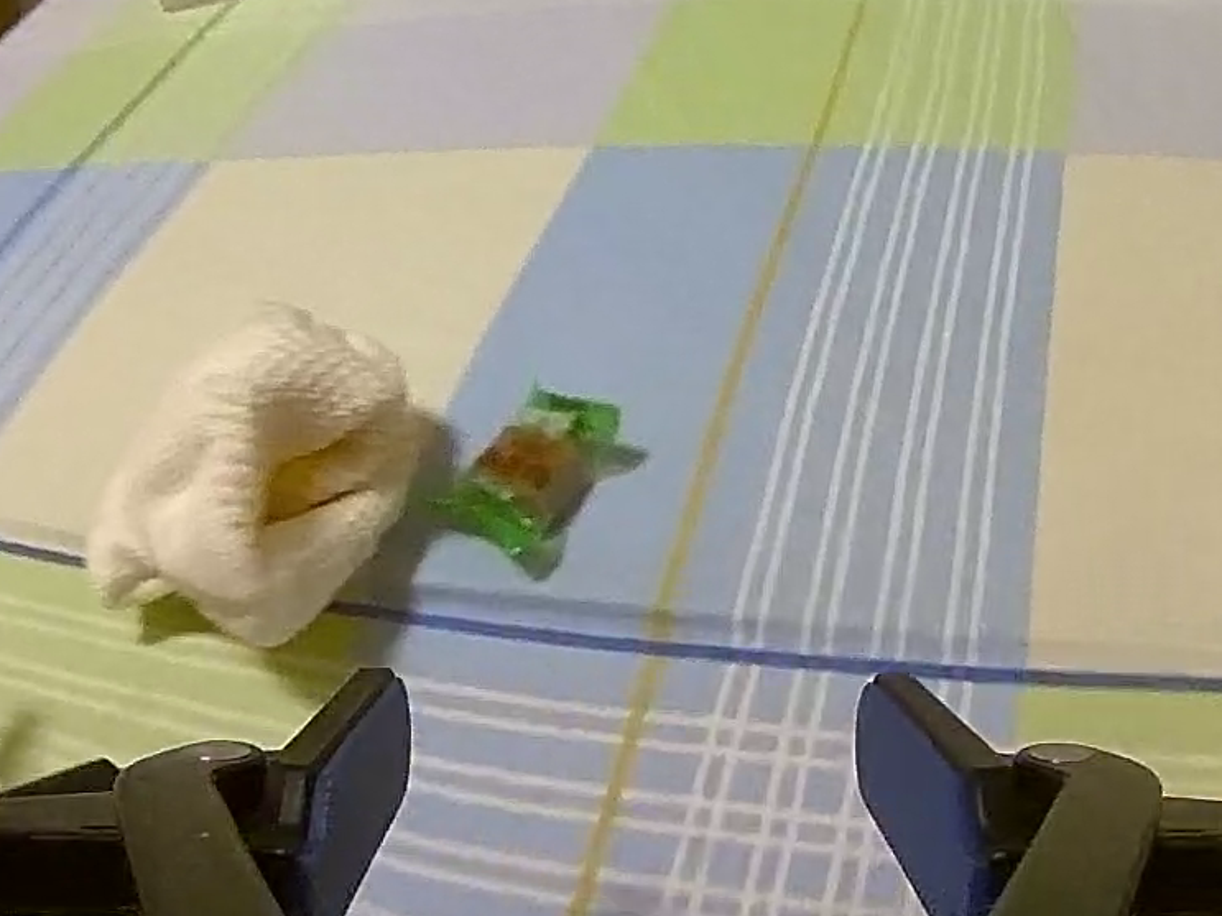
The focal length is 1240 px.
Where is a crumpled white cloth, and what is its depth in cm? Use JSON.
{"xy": [257, 489], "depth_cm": 24.2}
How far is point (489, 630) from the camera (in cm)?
26.6
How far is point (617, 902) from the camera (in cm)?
21.6
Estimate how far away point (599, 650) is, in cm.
25.8
